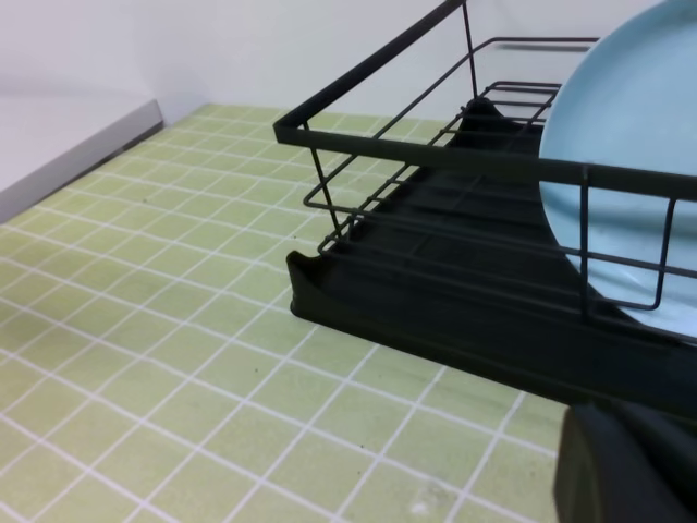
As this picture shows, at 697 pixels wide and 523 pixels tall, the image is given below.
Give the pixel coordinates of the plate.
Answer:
(637, 163)

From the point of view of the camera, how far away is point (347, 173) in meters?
0.689

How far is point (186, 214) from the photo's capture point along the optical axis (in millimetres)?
687

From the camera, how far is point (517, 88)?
2.328 ft

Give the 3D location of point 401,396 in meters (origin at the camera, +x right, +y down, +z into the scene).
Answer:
(0.041, 0.074, 0.424)

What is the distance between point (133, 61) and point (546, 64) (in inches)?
25.21

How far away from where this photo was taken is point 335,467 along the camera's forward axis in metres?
0.391

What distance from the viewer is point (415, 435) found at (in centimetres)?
39.9

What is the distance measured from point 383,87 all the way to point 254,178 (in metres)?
0.202

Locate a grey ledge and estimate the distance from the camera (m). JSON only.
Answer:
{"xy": [65, 153], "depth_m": 0.951}

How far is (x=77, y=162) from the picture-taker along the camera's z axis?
0.968 metres

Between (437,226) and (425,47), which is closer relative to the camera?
(437,226)

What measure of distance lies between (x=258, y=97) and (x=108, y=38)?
0.925ft

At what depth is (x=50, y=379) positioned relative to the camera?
50.2cm

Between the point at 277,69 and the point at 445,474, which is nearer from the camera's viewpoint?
the point at 445,474

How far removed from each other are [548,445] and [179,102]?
832 mm

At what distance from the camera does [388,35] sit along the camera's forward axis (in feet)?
2.474

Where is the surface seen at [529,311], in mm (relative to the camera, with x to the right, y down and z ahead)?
(132, 20, 454)

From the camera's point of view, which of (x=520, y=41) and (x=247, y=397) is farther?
(x=520, y=41)
